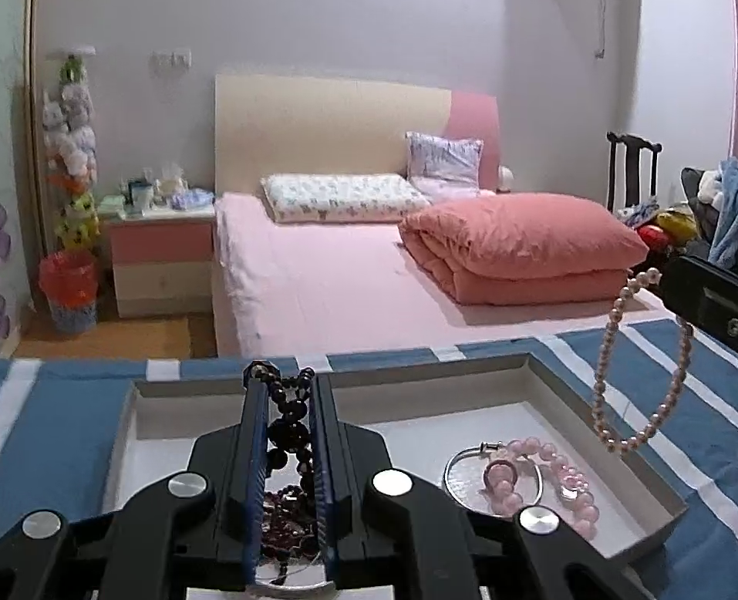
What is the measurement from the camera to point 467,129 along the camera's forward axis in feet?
7.591

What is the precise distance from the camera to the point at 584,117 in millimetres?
2644

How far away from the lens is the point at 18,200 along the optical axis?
1566 millimetres

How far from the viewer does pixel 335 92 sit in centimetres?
204.6

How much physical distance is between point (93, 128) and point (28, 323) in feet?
3.046

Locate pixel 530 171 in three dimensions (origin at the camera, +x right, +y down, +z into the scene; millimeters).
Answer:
(978, -734, 2639)

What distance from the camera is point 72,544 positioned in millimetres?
59

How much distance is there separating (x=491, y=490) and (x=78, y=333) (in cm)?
187.1

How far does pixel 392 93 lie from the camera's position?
2.134 metres

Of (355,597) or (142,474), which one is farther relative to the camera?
(142,474)

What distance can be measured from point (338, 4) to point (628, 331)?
2.048 m

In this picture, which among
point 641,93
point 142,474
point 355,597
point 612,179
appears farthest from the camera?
point 641,93

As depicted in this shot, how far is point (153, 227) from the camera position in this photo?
173.7 cm

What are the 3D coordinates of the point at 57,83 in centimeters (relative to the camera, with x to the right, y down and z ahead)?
(-128.0, -91.4, 153.3)

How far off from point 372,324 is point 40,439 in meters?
0.914

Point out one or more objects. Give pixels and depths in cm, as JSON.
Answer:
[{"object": "shallow white cardboard tray", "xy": [646, 470], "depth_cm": 26.2}]

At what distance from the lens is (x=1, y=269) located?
140.6 centimetres

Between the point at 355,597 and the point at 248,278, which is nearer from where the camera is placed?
the point at 355,597
